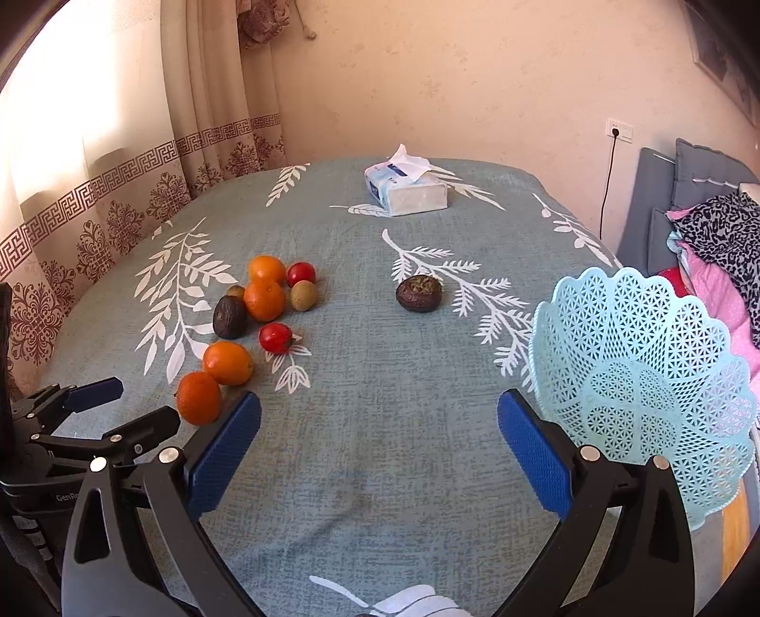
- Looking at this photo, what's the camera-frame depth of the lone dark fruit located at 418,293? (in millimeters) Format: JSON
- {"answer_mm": 249}
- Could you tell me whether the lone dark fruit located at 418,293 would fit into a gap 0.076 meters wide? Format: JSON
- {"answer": true}
